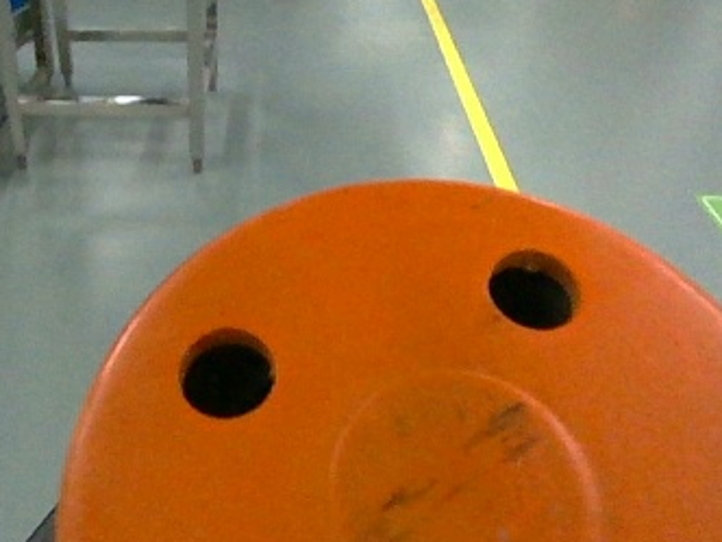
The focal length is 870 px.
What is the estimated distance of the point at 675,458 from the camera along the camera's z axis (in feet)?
0.25

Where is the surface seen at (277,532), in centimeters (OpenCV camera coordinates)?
(-0.7, 2.1, 7.1)

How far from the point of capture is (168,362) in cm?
7.8

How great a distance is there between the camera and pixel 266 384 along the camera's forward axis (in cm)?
8.2

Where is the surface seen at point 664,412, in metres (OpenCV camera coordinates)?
(0.025, 0.012, 0.077)

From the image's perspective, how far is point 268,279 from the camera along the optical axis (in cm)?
8.2

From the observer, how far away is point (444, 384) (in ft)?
0.26

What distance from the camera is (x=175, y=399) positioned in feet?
0.25

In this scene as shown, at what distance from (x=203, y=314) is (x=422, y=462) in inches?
0.92

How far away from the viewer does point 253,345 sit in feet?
0.26

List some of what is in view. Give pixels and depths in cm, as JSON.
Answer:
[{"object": "orange cap", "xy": [472, 477], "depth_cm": 7.4}]

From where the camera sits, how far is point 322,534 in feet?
0.23

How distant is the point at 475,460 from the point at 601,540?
11mm

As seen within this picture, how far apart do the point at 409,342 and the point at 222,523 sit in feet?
0.07
